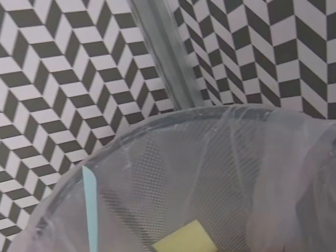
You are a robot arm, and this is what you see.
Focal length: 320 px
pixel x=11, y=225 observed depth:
0.426 m
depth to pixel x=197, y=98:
0.487 m
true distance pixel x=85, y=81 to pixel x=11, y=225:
0.226 m
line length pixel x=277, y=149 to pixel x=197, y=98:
0.235 m
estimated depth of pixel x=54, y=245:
0.223 m
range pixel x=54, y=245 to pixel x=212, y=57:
0.281 m
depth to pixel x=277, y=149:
0.261 m
